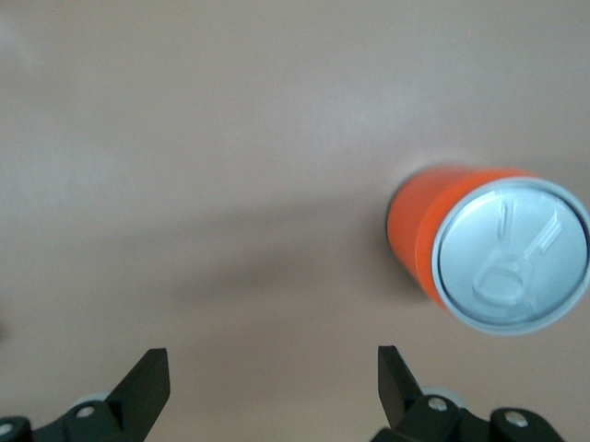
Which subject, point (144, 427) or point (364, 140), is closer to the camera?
point (144, 427)

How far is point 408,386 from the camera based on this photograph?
116mm

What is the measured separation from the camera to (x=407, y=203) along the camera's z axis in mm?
483

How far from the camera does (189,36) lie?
52.5cm

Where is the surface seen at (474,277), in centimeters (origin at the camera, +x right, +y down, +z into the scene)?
(18.7, 5.8, 37.5)

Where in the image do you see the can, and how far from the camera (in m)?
[489,248], 0.366 m

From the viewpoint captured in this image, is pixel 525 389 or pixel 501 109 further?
pixel 525 389

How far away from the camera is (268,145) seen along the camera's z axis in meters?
0.551

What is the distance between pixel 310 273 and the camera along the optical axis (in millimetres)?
589

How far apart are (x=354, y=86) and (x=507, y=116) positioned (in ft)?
0.754

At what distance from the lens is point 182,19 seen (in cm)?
52.1

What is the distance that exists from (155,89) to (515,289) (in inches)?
21.77

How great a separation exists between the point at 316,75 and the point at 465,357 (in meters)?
0.524

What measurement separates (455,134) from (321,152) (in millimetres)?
202

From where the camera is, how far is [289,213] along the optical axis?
1.871ft

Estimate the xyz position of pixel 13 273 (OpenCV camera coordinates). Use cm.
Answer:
(-49.9, 8.9, 62.1)

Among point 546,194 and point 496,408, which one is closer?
point 546,194

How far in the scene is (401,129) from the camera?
1.752 ft
